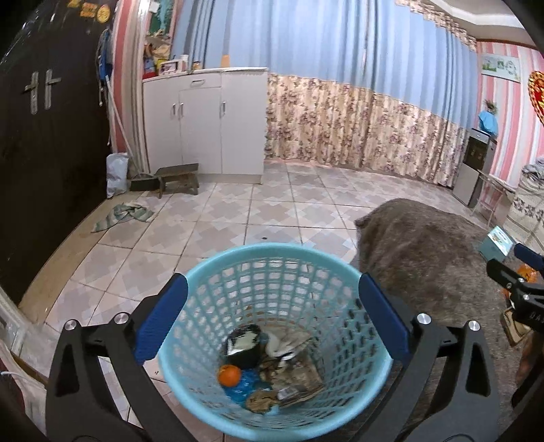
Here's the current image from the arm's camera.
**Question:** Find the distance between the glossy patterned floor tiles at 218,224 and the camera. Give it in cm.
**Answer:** It's about 119.4 cm away.

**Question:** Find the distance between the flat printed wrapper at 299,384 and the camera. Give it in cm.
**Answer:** It's about 27.6 cm away.

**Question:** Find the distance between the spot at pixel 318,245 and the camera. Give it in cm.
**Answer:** It's about 110.1 cm away.

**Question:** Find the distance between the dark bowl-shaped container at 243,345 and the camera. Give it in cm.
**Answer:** It's about 31.8 cm away.

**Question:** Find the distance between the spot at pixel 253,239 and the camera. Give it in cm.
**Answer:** It's about 110.8 cm away.

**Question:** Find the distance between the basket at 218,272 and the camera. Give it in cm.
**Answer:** It's about 26.8 cm away.

